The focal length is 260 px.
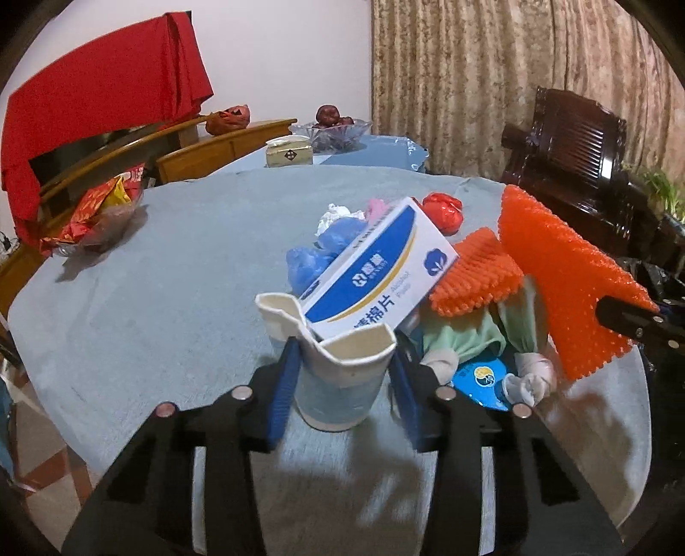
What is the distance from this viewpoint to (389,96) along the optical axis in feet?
6.62

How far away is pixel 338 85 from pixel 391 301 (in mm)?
2373

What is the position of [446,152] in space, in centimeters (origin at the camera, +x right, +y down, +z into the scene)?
(87.9, -111.1, 197.7)

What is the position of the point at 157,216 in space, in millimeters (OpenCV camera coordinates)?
(-408, -140, 455)

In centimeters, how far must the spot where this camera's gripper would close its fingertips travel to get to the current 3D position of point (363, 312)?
3.2

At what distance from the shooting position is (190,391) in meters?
0.16

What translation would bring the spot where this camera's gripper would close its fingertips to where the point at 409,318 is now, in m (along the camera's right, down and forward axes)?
(0.042, -0.010, 0.036)

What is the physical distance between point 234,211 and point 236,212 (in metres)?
0.01

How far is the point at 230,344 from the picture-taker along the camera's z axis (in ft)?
0.66

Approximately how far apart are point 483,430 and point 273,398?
65 mm

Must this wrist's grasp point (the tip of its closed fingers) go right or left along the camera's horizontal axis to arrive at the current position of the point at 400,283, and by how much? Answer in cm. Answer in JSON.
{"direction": "right", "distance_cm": 3.4}

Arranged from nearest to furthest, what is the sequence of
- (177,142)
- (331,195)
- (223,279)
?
(223,279) < (331,195) < (177,142)

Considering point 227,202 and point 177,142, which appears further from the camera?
point 177,142

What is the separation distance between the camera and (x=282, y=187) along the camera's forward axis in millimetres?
479

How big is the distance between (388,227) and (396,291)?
4.0 centimetres

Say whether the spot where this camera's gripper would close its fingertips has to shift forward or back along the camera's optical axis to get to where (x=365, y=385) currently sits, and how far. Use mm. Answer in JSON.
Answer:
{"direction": "back", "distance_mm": 20}

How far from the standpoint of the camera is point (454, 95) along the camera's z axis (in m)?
1.63

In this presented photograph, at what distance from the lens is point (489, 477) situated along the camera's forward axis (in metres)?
0.11

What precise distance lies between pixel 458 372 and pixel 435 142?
2342 millimetres

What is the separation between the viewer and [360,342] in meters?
0.12

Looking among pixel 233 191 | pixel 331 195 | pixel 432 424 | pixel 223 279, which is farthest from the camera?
pixel 233 191

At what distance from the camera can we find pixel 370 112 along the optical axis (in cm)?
224.3

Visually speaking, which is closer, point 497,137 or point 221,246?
point 221,246

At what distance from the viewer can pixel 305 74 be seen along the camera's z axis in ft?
5.09

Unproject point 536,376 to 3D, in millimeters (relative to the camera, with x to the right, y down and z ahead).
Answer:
(123, 62, 128)

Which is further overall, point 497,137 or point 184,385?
point 497,137

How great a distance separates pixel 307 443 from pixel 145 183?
63.05 inches
